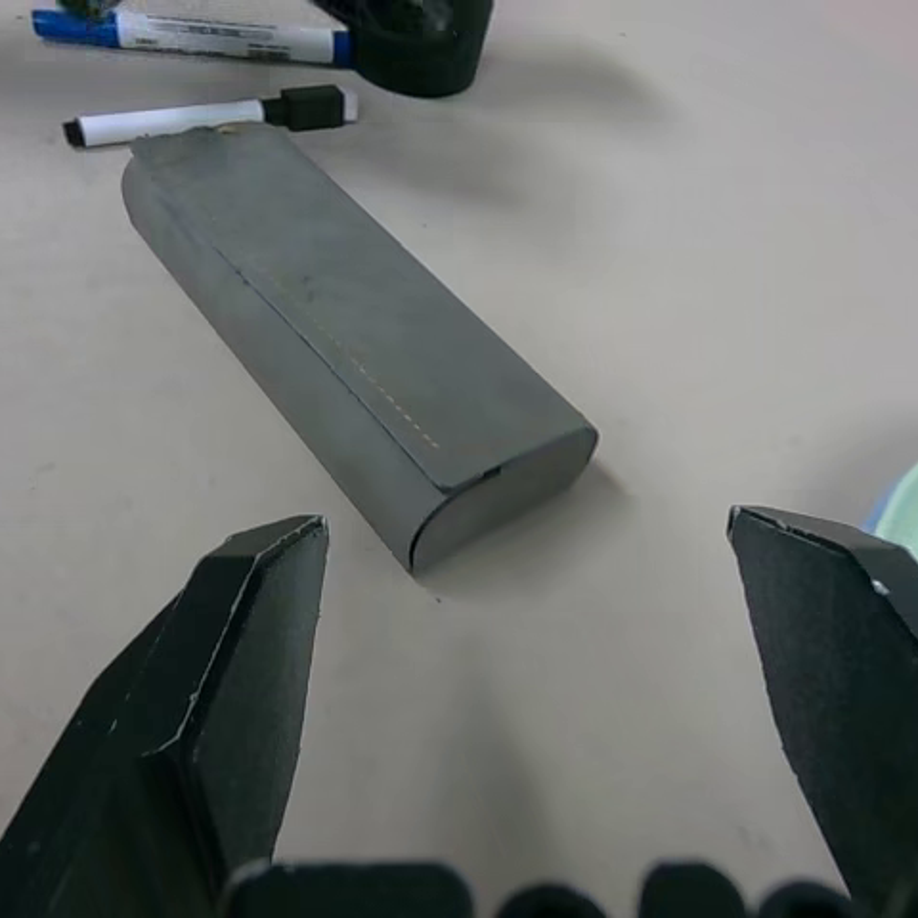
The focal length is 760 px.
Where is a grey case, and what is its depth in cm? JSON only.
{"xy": [349, 316], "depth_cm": 17.4}
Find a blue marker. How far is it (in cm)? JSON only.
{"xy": [196, 33], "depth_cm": 28.6}
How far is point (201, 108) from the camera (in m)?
0.257
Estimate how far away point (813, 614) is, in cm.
8.1
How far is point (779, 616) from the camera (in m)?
0.090
